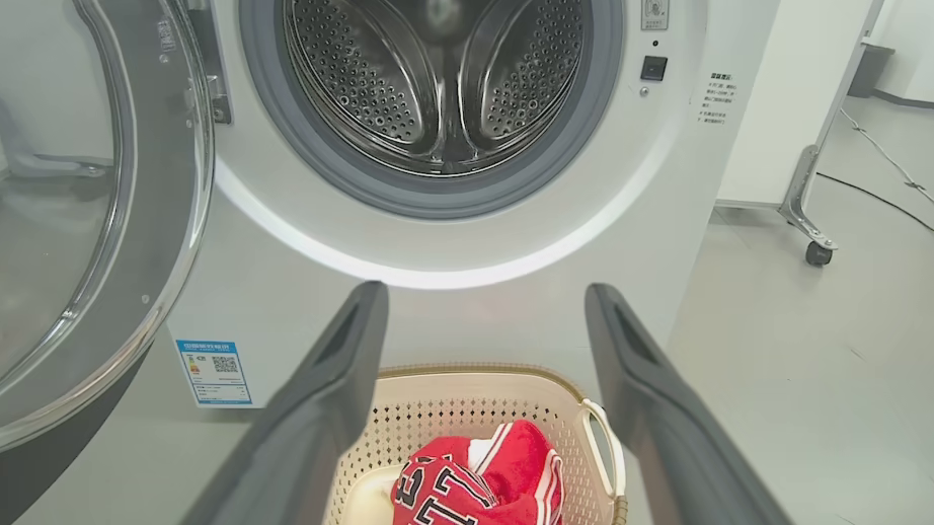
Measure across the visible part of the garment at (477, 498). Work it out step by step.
True size ≈ 16.8 cm
Edge pixels: (394, 506), (562, 490)
Size in the image = √((562 - 394)² + (506 - 490)²) = 169 px
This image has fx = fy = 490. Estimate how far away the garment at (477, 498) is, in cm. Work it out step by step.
Distance = focal length × true size / size in the image = 490 × 16.8 / 169 = 48.7 cm
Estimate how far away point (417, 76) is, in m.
0.778
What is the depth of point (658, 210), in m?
0.506
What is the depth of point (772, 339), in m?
0.891
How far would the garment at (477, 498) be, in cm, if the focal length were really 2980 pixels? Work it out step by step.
Distance = focal length × true size / size in the image = 2980 × 16.8 / 169 = 296.2 cm
